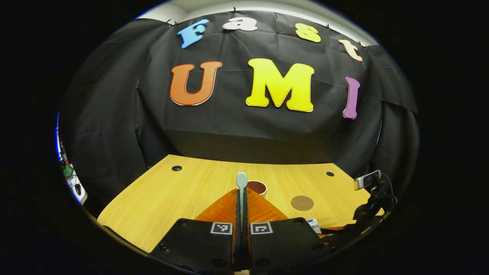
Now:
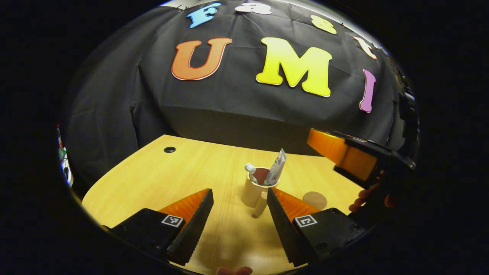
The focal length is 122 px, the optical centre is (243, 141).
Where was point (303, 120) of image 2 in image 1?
[289, 136]
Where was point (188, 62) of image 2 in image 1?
[184, 87]
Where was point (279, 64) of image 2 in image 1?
[265, 86]
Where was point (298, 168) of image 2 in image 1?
[288, 176]
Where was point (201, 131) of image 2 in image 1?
[202, 150]
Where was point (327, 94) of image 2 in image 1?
[310, 109]
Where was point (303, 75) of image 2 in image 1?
[287, 94]
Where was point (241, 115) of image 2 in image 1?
[235, 135]
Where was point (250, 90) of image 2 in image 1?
[241, 113]
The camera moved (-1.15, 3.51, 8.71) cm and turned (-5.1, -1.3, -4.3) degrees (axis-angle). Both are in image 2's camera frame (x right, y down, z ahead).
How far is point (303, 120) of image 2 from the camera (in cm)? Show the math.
Same point in image 1: (289, 136)
Lens distortion: too large to triangulate
Estimated depth ~ 46.4 cm
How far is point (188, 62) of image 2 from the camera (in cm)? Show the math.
Same point in image 1: (184, 87)
Lens distortion: too large to triangulate
Estimated depth ~ 39.8 cm
